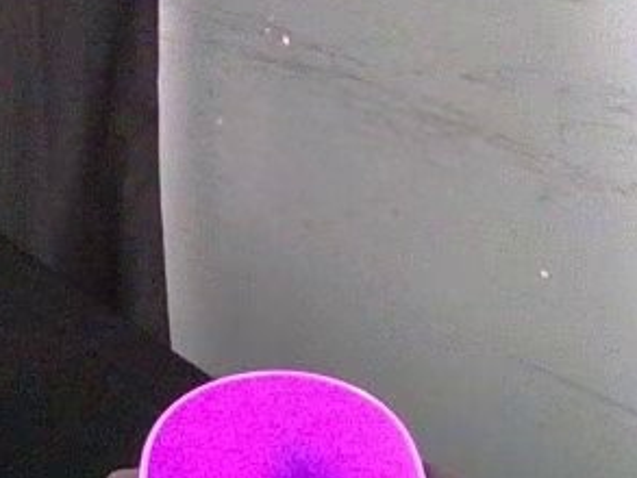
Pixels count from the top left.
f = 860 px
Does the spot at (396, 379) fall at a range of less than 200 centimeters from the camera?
Yes.
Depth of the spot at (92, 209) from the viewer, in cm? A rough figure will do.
The camera is 97 centimeters from the spot at (92, 209).
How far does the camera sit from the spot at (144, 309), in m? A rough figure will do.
0.98 meters or so.
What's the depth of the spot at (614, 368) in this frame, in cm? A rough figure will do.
75 centimeters, roughly.
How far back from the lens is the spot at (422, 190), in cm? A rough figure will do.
Roughly 82 centimeters from the viewpoint.
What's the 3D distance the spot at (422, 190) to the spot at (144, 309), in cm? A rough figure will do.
Roughly 36 centimeters in a straight line.
